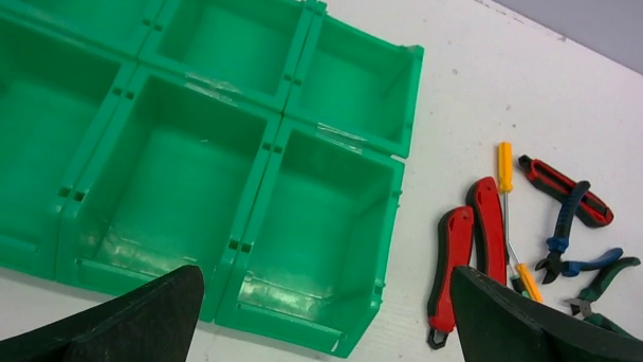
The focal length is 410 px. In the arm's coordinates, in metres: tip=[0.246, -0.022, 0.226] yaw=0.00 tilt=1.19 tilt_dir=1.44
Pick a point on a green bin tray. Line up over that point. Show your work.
Green bin tray: at (59, 95)
Where the gripper would land: (256, 315)
Gap right in the picture ≈ -0.180 m
Gap up in the picture ≈ 0.189 m
Picture right, in the arm's axes = (cos(yaw), sin(yaw)) = (cos(0.00), sin(0.00)) = (1.000, 0.000)
Picture up, in the arm's axes = (-sin(yaw), cos(yaw)) = (0.000, 1.000)
Move = gap right × picture right + gap up × picture up = -0.180 × (1.000, 0.000) + 0.189 × (0.000, 1.000) = (-0.180, 0.189) m
Goal = tip + move = (0.246, -0.022) + (-0.180, 0.189) = (0.066, 0.167) m
Distance to move = √((-0.180)² + 0.189²) = 0.261 m
Lined up before the move (within 0.02 m)? 0.261 ≥ 0.02, so no
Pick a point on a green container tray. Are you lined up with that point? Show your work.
Green container tray: at (307, 283)
Where the gripper would land: (256, 315)
Gap right in the picture ≈ 0.051 m
Gap up in the picture ≈ 0.036 m
Picture right, in the arm's axes = (cos(yaw), sin(yaw)) = (cos(0.00), sin(0.00)) = (1.000, 0.000)
Picture up, in the arm's axes = (-sin(yaw), cos(yaw)) = (0.000, 1.000)
Move = gap right × picture right + gap up × picture up = 0.051 × (1.000, 0.000) + 0.036 × (0.000, 1.000) = (0.051, 0.036) m
Goal = tip + move = (0.246, -0.022) + (0.051, 0.036) = (0.297, 0.014) m
Distance to move = √(0.051² + 0.036²) = 0.062 m
Lined up (within 0.02 m)? 0.062 ≥ 0.02, so no
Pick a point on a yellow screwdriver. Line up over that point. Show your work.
Yellow screwdriver: at (506, 147)
Where the gripper would land: (256, 315)
Gap right in the picture ≈ 0.302 m
Gap up in the picture ≈ 0.216 m
Picture right, in the arm's axes = (cos(yaw), sin(yaw)) = (cos(0.00), sin(0.00)) = (1.000, 0.000)
Picture up, in the arm's axes = (-sin(yaw), cos(yaw)) = (0.000, 1.000)
Move = gap right × picture right + gap up × picture up = 0.302 × (1.000, 0.000) + 0.216 × (0.000, 1.000) = (0.302, 0.216) m
Goal = tip + move = (0.246, -0.022) + (0.302, 0.216) = (0.548, 0.194) m
Distance to move = √(0.302² + 0.216²) = 0.371 m
Lined up before the move (within 0.02 m)? 0.371 ≥ 0.02, so no
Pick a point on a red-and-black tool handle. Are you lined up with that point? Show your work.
Red-and-black tool handle: at (455, 228)
Where the gripper would land: (256, 315)
Gap right in the picture ≈ 0.211 m
Gap up in the picture ≈ 0.100 m
Picture right, in the arm's axes = (cos(yaw), sin(yaw)) = (cos(0.00), sin(0.00)) = (1.000, 0.000)
Picture up, in the arm's axes = (-sin(yaw), cos(yaw)) = (0.000, 1.000)
Move = gap right × picture right + gap up × picture up = 0.211 × (1.000, 0.000) + 0.100 × (0.000, 1.000) = (0.211, 0.100) m
Goal = tip + move = (0.246, -0.022) + (0.211, 0.100) = (0.457, 0.078) m
Distance to move = √(0.211² + 0.100²) = 0.233 m
Lined up (within 0.02 m)? 0.233 ≥ 0.02, so no
